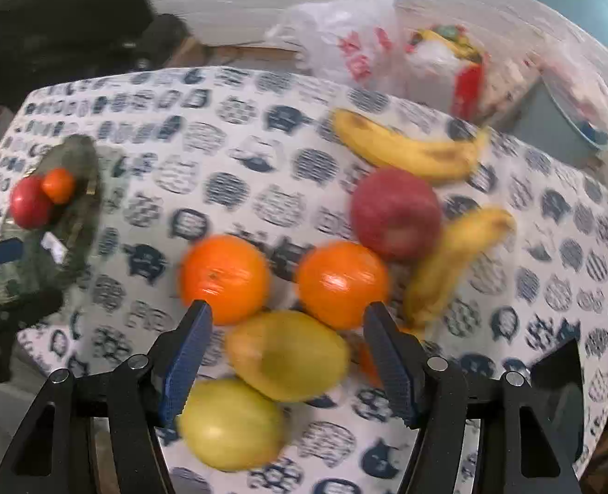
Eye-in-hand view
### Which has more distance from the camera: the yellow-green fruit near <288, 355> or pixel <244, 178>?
Pixel <244, 178>

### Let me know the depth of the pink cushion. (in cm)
I can't find the pink cushion in this picture.

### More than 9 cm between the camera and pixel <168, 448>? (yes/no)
Yes

